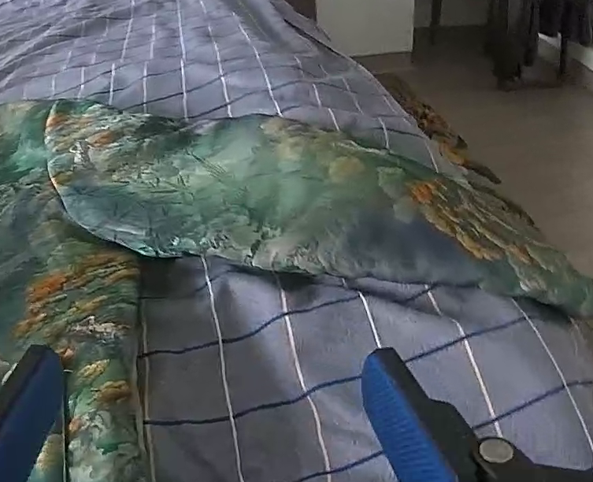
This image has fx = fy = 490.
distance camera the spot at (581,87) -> 179.6 cm.
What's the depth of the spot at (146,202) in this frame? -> 35.3 cm.
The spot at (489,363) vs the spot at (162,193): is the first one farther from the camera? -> No.
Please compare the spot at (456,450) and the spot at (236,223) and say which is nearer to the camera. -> The spot at (456,450).
